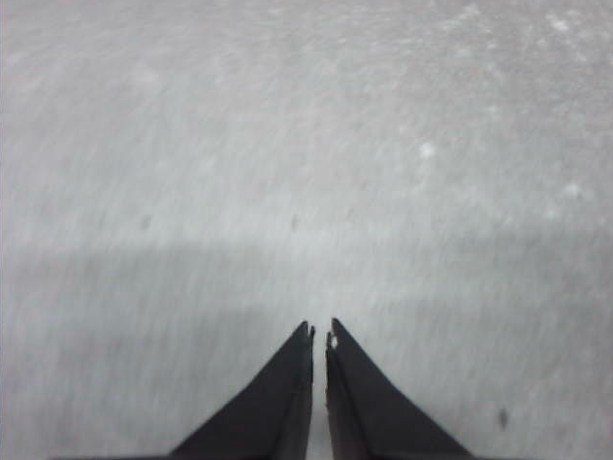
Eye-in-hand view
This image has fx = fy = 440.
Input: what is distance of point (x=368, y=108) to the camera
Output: 26.0cm, roughly.
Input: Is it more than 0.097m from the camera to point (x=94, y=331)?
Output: Yep
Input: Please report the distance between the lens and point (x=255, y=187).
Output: About 23.4cm.
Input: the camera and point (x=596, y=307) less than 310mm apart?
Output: Yep
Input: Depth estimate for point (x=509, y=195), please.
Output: Maybe 23.0cm.
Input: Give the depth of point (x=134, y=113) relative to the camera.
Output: It's about 26.0cm away.
